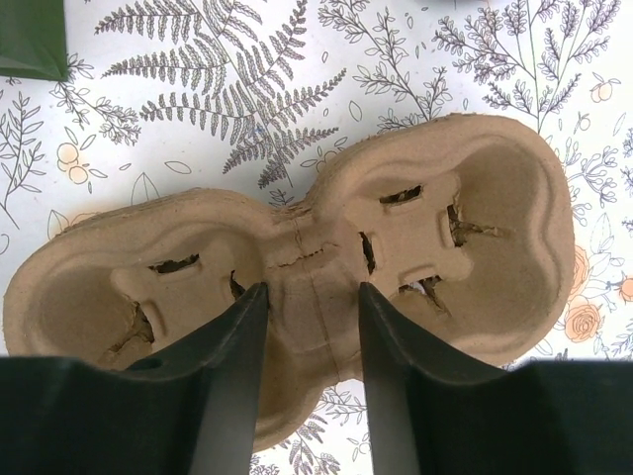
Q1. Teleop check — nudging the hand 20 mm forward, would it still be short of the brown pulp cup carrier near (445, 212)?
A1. yes

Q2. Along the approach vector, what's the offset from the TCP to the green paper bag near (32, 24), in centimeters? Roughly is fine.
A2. 7 cm

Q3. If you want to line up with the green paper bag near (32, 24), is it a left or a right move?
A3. left

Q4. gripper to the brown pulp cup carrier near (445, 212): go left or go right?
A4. right

